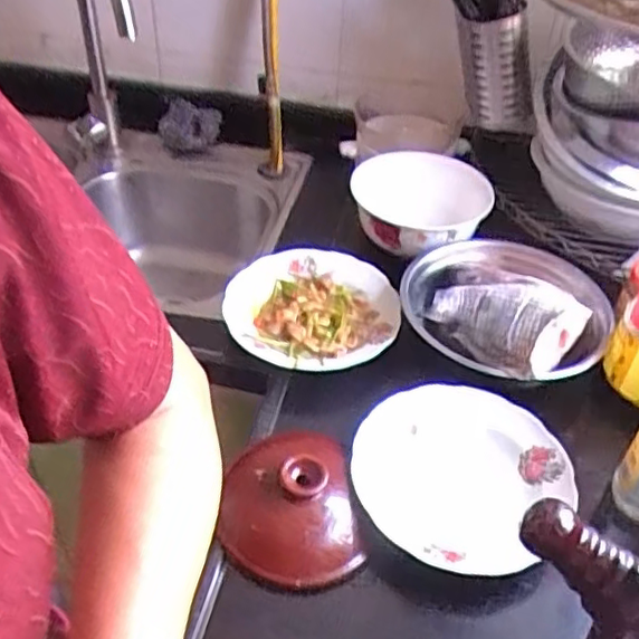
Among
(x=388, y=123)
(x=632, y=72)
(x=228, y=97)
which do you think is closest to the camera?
(x=632, y=72)

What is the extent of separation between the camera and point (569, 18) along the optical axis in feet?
2.53

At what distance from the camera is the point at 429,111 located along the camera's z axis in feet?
3.71

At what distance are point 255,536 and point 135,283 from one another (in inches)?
12.81

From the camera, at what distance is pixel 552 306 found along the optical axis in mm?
725

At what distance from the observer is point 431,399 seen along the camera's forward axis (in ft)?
2.33

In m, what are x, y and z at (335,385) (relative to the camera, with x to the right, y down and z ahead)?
(0.017, 0.070, 0.739)

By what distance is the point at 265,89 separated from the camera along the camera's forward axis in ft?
3.75

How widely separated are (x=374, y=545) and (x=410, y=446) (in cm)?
12.2

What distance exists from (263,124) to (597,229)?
0.57 m

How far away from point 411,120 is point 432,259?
1.236ft

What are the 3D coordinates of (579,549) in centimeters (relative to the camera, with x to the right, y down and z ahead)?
(16.3, 14.4, 44.1)

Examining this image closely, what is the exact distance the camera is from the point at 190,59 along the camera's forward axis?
1207mm

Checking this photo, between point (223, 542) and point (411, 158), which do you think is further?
point (411, 158)

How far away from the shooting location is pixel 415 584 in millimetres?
597

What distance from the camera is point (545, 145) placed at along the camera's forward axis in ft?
2.91

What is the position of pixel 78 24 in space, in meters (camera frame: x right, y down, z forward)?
(-0.376, -0.461, 1.076)

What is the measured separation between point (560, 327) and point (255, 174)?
59.6 centimetres

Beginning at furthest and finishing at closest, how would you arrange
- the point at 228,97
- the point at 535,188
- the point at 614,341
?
the point at 228,97, the point at 535,188, the point at 614,341

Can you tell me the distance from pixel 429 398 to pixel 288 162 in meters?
0.61

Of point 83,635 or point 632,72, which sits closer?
point 83,635

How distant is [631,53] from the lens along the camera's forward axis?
2.756 feet

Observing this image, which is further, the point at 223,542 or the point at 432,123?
the point at 432,123
